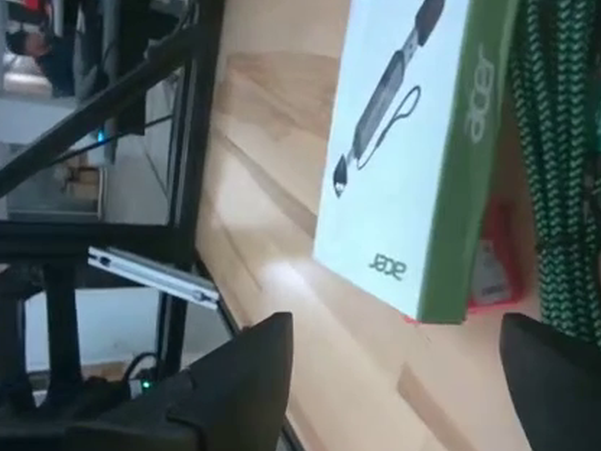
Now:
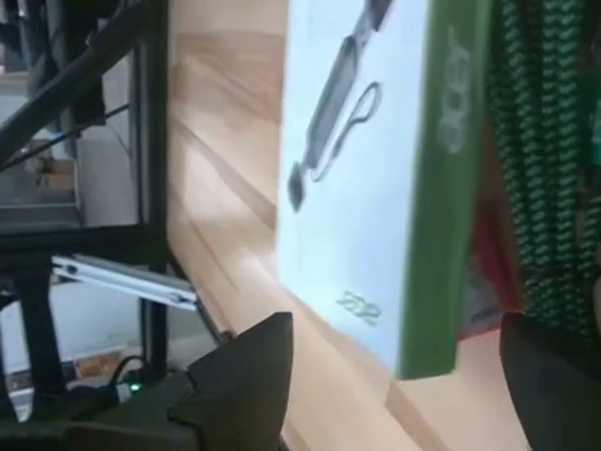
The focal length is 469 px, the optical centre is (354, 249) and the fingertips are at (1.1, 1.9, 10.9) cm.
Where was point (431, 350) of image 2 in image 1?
[446, 301]
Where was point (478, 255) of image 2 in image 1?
[492, 240]
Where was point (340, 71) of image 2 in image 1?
[389, 77]
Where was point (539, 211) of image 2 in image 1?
[553, 189]
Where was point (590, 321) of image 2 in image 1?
[595, 287]
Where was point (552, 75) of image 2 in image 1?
[565, 79]
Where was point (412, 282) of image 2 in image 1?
[437, 241]
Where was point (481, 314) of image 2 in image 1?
[491, 289]
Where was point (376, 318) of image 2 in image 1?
[402, 273]
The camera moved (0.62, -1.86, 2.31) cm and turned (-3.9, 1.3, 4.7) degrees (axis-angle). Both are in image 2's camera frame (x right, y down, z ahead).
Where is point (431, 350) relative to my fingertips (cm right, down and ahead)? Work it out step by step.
In image 1: (446, 301)
Lens distortion: small
Corrected for the turn = (446, 301) rotated by (3.9, -1.3, -4.7) degrees = (437, 262)
Disparity in y = 262 - 350 = -88 px
Pixels from centre = 262 - 249 = 13 px
Depth = (focal length * move down - pixels from centre * move ahead) / disparity = (469 * (-1.86) - 13 * 2.31) / (-88) = (-872.34 - 30.03) / (-88) = -902.37 / (-88) = 10.3 cm
Right of the camera = (x - centre x) * depth / focal length = (431 - 354) * 10.3 / 469 = 1.7 cm
Down from the camera = (y - centre y) * depth / focal length = (350 - 249) * 10.3 / 469 = 2.2 cm
From the fingertips = (right, down, depth) - fingertips = (1.7, 2.2, 10.3) - (1.1, 1.9, 10.9) = (0.6, 0.3, -0.6) cm
Is that point where the fingertips would close? yes
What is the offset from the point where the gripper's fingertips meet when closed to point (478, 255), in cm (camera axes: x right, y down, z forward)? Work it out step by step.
In image 1: (492, 240)
Lens distortion: small
Corrected for the turn = (492, 240) rotated by (3.9, -1.3, -4.7) degrees = (479, 197)
Disparity in y = 197 - 255 = -58 px
Pixels from centre = 197 - 249 = -52 px
Depth = (focal length * move down - pixels from centre * move ahead) / disparity = (469 * (-1.86) - (-52) * 2.31) / (-58) = (-872.34 - (-120.12)) / (-58) = -752.22 / (-58) = 13.0 cm
Right of the camera = (x - centre x) * depth / focal length = (478 - 354) * 13.0 / 469 = 3.4 cm
Down from the camera = (y - centre y) * depth / focal length = (255 - 249) * 13.0 / 469 = 0.2 cm
From the fingertips = (right, down, depth) - fingertips = (3.4, 0.2, 13.0) - (1.1, 1.9, 10.9) = (2.3, -1.7, 2.1) cm
Is that point where the fingertips would close? no
